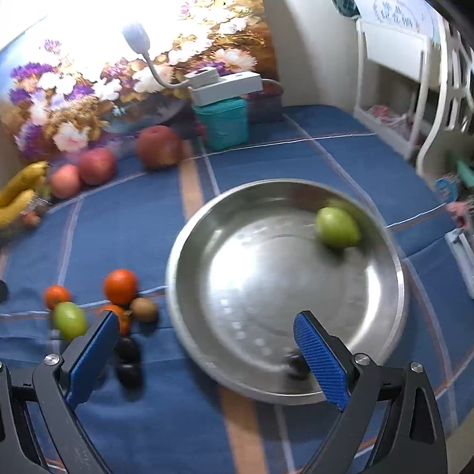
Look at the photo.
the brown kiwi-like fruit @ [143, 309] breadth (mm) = 29
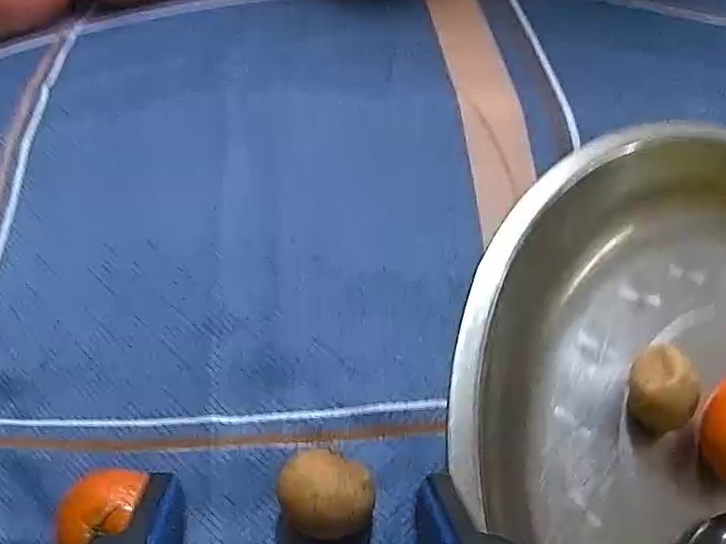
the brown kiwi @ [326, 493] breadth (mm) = 26
